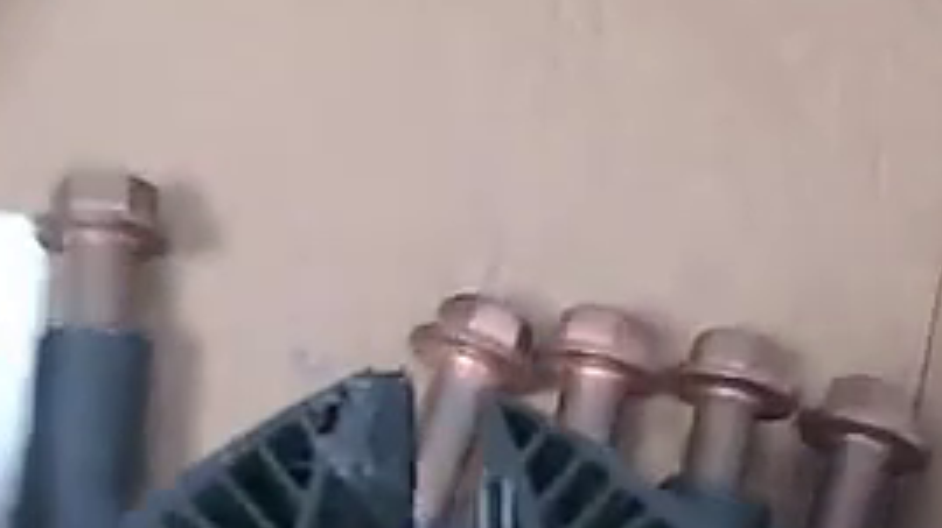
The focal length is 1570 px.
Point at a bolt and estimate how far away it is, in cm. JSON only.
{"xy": [103, 222], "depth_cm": 24.7}
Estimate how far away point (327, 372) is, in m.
0.25
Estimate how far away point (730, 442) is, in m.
0.25
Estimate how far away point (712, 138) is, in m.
0.28
